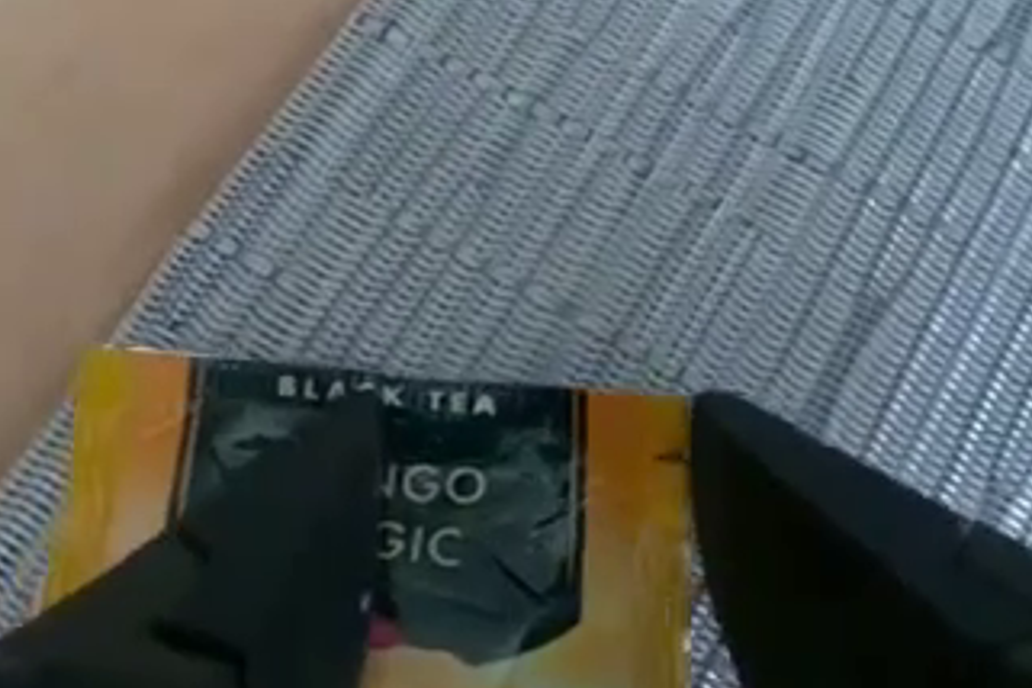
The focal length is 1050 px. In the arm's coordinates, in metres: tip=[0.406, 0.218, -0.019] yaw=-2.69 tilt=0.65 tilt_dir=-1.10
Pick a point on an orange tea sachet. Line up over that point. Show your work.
Orange tea sachet: at (451, 493)
Spot straight below the gripper: (554, 441)
Offset right in the picture: about -0.012 m
Offset up in the picture: about -0.006 m
Picture right, in the arm's axes = (cos(yaw), sin(yaw)) = (cos(-2.69), sin(-2.69)) = (-0.900, -0.436)
Picture up, in the arm's axes = (-sin(yaw), cos(yaw)) = (0.436, -0.900)
Move = offset right * picture right + offset up * picture up = -0.012 * (-0.900, -0.436) + (-0.006) * (0.436, -0.900) = (0.008, 0.011) m
Target = tip + move = (0.406, 0.218) + (0.008, 0.011) = (0.414, 0.229) m
Distance to move = sqrt(0.008^2 + 0.011^2) = 0.014 m
Already lined up (within 0.02 m)? 0.014 < 0.02, so yes
